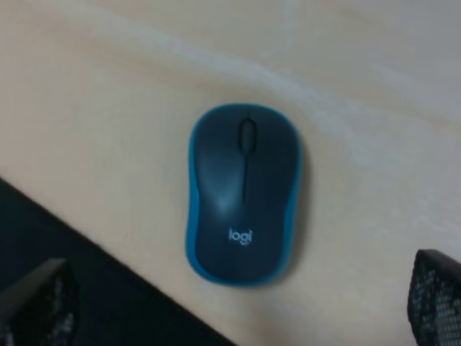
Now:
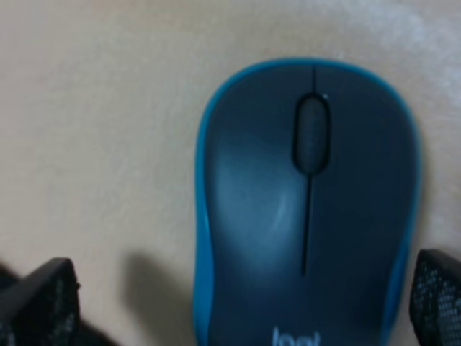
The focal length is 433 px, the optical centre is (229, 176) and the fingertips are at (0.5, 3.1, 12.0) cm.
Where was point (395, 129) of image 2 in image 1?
[285, 135]
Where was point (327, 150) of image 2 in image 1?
[253, 144]
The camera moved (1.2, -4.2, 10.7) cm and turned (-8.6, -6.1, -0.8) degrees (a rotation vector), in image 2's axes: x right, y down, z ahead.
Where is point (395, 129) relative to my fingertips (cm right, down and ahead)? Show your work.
Same point in image 1: (285, 135)
Lens distortion: small
With the camera's turn undone = (285, 135) rotated by (8.6, 6.1, 0.8) degrees = (336, 68)
Shift in y = 68 - 129 = -61 px
Pixels from centre = 68 - 176 = -108 px
Depth = (focal length × move down - pixels from centre × move ahead) / shift = (433 × (-4.2) - (-108) × 10.7) / (-61) = (-1818.6 - (-1155.6)) / (-61) = -663 / (-61) = 10.9 cm
Right of the camera = (x - centre x) × depth / focal length = (395 - 229) × 10.9 / 433 = 4.2 cm
Down from the camera = (y - centre y) × depth / focal length = (129 - 176) × 10.9 / 433 = -1.2 cm
From the fingertips = (right, down, depth) - fingertips = (4.2, -1.2, 10.9) - (0.5, 3.1, 12.0) = (3.7, -4.3, -1.1) cm
If I closed now, would that point be between the fingertips? no
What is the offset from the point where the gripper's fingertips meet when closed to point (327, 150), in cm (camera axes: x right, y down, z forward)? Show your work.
Same point in image 1: (253, 144)
Lens distortion: small
With the camera's turn undone = (253, 144) rotated by (8.6, 6.1, 0.8) degrees = (302, 77)
Shift in y = 77 - 150 = -73 px
Pixels from centre = 77 - 176 = -99 px
Depth = (focal length × move down - pixels from centre × move ahead) / shift = (433 × (-4.2) - (-99) × 10.7) / (-73) = (-1818.6 - (-1059.3)) / (-73) = -759.3 / (-73) = 10.4 cm
Right of the camera = (x - centre x) × depth / focal length = (327 - 229) × 10.4 / 433 = 2.4 cm
Down from the camera = (y - centre y) × depth / focal length = (150 - 176) × 10.4 / 433 = -0.6 cm
From the fingertips = (right, down, depth) - fingertips = (2.4, -0.6, 10.4) - (0.5, 3.1, 12.0) = (1.9, -3.7, -1.6) cm
If I closed now, would that point be between the fingertips? no
